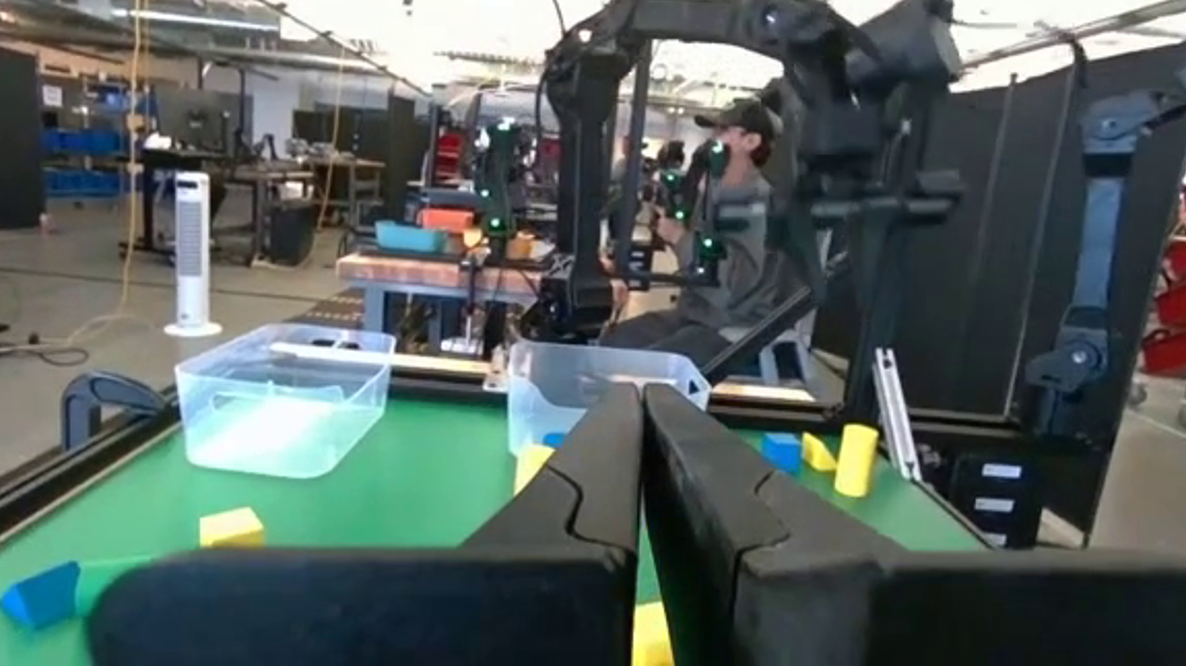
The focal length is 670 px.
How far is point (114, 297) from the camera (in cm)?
409.8
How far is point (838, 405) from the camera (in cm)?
80.6
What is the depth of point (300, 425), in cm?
55.1
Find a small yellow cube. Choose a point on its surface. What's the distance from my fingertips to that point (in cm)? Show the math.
Where the fingertips would meet: pixel (646, 418), depth ≈ 11.0 cm
Small yellow cube: pixel (234, 528), depth ≈ 42.9 cm
Forward = object depth − fingertip depth = 42.9 − 11.0 = 31.9 cm
Right of the fingertips ≈ -23.7 cm
Down from the fingertips ≈ 12.8 cm
Distance = √(forward² + right² + down²) = √(31.9² + (-23.7)² + 12.8²) = 41.8 cm
